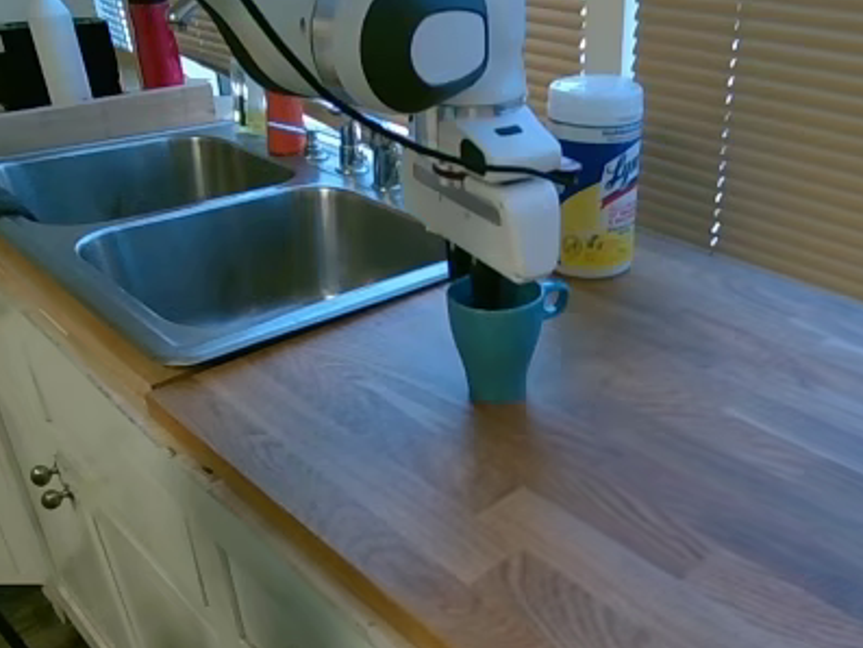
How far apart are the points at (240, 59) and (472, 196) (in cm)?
19.2
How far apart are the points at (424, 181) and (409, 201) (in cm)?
3.6
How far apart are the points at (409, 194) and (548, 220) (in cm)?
18.1
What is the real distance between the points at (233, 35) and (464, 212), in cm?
20.7
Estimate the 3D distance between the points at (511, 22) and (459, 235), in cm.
17.1
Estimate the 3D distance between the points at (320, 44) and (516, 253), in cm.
19.3
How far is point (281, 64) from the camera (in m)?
0.57
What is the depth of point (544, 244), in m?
0.64
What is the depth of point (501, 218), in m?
0.64
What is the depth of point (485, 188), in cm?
62.5
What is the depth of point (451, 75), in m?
0.56
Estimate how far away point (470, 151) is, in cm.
61.5
